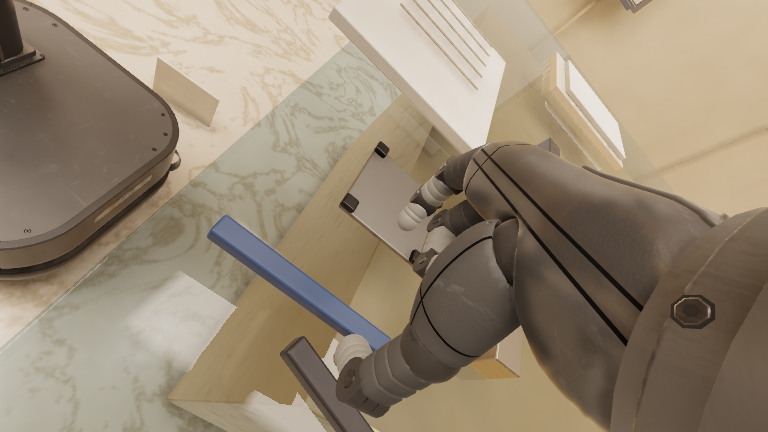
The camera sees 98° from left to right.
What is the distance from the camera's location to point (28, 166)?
57.8 centimetres

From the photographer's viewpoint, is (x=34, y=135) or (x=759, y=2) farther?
(x=759, y=2)

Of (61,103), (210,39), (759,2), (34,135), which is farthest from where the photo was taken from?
(759,2)

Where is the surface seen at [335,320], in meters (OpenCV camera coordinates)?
(-0.029, 0.063, 0.202)

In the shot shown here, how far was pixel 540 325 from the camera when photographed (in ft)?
0.202

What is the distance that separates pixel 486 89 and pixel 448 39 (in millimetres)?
86

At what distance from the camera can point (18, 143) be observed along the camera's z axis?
0.582m

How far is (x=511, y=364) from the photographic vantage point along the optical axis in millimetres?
255

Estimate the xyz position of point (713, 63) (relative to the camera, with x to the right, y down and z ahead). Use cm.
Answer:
(163.4, -75.6, 166.8)

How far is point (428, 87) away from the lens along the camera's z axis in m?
0.374

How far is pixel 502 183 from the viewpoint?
0.088 m

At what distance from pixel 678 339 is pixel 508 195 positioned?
0.050 metres

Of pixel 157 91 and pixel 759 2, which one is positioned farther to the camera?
pixel 759 2

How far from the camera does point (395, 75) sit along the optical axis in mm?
352

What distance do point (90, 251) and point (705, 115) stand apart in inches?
107.12

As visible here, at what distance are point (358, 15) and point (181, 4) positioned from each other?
1225mm

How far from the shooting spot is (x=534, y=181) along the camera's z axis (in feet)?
0.257

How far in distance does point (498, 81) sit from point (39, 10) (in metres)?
0.914

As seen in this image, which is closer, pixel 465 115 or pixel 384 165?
pixel 384 165

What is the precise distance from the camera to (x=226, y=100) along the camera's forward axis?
115.4 cm

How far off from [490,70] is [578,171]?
492 millimetres

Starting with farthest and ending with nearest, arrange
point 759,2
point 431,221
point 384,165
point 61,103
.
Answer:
point 759,2 → point 61,103 → point 384,165 → point 431,221

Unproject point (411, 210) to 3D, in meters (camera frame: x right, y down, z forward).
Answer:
(0.014, -0.003, 0.168)
